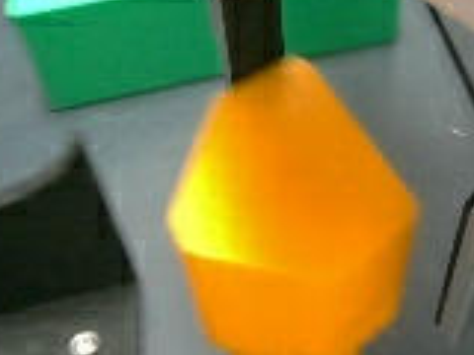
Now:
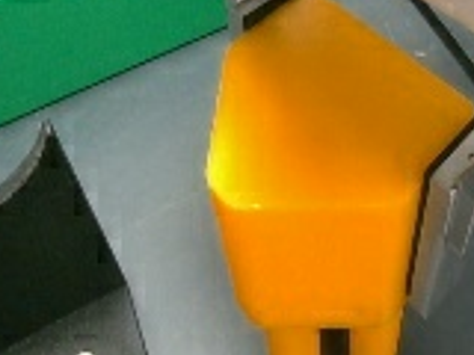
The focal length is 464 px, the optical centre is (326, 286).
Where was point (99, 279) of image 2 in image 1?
[112, 272]
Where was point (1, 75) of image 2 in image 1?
[73, 67]
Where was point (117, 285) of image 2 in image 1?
[127, 279]
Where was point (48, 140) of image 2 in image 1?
[75, 149]
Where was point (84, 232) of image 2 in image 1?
[101, 228]
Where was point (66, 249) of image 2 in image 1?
[84, 239]
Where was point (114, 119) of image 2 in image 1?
[161, 127]
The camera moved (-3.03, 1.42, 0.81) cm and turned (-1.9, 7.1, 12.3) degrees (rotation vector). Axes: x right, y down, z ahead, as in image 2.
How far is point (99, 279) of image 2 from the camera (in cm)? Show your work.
Match in image 1: (112, 272)
Lens distortion: small
Corrected for the turn = (112, 272) rotated by (1.9, -7.1, -12.3) degrees = (39, 311)
Disparity in x = 39 − 99 = -60 px
Pixels from centre = 39 − 326 = -287 px
Depth = (focal length × move right − pixels from centre × move ahead) ÷ disparity = (464 × (-3.03) − (-287) × 0.81) ÷ (-60) = (-1405.92 − (-232.47)) ÷ (-60) = -1173.45 ÷ (-60) = 19.6 cm
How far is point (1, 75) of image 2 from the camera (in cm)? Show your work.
Match in image 1: (73, 67)
Lens distortion: small, but non-square pixels can throw off triangulation
Estimated depth ≈ 23.6 cm
